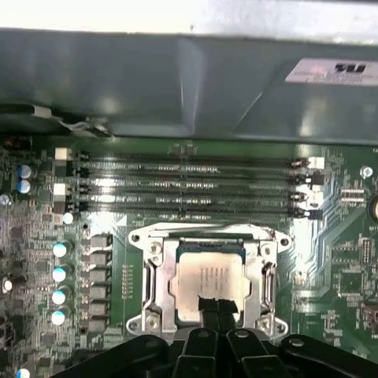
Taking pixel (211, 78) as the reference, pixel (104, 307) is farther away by 9.2 centimeters.
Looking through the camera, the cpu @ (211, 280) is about 19.2 centimeters away.
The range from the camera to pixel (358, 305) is 20.1 centimeters.
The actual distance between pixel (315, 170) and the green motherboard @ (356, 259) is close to 6.9 centimeters.
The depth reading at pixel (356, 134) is 17.5 centimeters.
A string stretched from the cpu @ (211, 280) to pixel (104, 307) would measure 6.9 centimeters.
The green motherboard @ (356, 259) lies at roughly 20.1 centimeters from the camera.
